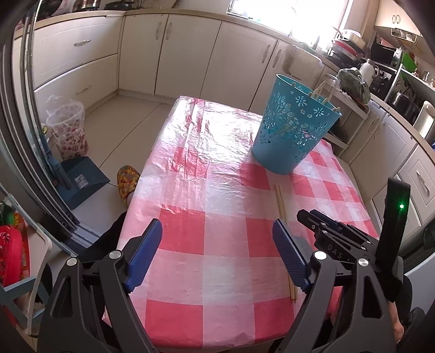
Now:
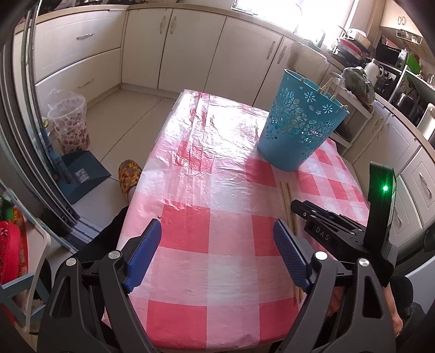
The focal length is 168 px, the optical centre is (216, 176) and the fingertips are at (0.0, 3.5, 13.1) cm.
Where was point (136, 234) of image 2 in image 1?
[134, 236]
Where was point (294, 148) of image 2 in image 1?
[287, 151]
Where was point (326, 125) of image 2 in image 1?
[318, 128]
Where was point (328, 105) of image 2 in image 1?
[319, 108]
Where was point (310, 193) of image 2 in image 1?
[304, 195]
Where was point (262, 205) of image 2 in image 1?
[256, 208]
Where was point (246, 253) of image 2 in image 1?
[240, 254]
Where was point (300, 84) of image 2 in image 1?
[291, 88]
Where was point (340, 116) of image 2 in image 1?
[332, 118]
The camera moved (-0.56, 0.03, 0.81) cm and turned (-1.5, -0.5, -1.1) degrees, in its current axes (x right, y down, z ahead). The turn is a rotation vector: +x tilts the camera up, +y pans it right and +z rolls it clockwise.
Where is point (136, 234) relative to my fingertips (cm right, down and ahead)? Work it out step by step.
Same point in image 1: (134, 236)
Lens distortion: too large to triangulate
Estimated depth ≈ 14.5 cm
Right of the camera ≈ -7.9 cm
Down from the camera ≈ 5.7 cm
Offset = (right, down, depth) − fingertips = (-7.9, 5.7, 14.5) − (0.0, 3.5, 13.1) = (-7.9, 2.2, 1.4) cm
Between the fingers? no
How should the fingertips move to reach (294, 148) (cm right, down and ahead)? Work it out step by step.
Same point in image 1: (287, 151)
Lens distortion: small
Without the rotation = (287, 151) rotated by (1.5, 0.5, 1.1) degrees = (290, 148)
Shift in x = 290 − 294 = -4 px, too small to triangulate
Estimated depth ≈ 24.8 cm
Right of the camera ≈ 12.7 cm
Down from the camera ≈ -4.6 cm
Offset = (right, down, depth) − fingertips = (12.7, -4.6, 24.8) − (0.0, 3.5, 13.1) = (12.7, -8.1, 11.7) cm
Between the fingers? no
